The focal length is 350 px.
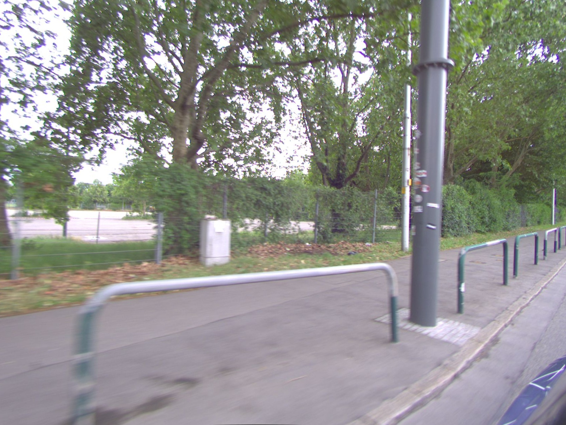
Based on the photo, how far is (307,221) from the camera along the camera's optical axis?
42.7 feet

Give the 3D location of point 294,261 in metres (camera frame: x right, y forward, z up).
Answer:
(0.25, 8.40, -1.11)

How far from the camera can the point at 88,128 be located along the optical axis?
1810 centimetres

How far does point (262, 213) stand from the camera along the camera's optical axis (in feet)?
37.3

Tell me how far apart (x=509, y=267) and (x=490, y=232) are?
484 inches

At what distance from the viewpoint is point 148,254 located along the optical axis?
7350 mm

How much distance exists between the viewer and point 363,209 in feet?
45.7

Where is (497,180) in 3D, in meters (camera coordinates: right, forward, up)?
(16.53, 28.41, 2.40)

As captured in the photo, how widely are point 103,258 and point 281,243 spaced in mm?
6119

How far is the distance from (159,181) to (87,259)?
6.83ft

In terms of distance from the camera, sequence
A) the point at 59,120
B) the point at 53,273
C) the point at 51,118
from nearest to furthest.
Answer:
1. the point at 53,273
2. the point at 51,118
3. the point at 59,120

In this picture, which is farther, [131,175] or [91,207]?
[131,175]

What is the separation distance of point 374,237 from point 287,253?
5.17 meters

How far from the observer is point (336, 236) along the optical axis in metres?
16.3

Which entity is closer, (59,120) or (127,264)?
(127,264)

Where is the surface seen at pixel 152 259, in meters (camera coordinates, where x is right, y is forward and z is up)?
(-2.83, 7.42, -0.97)

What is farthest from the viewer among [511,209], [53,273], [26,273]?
[511,209]

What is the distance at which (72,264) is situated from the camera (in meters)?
6.61

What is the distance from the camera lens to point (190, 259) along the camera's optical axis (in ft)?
25.6

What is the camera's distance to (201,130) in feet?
27.5

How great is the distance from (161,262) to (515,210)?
97.3 ft

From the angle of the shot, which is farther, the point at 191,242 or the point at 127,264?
the point at 191,242

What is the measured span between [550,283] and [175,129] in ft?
31.1
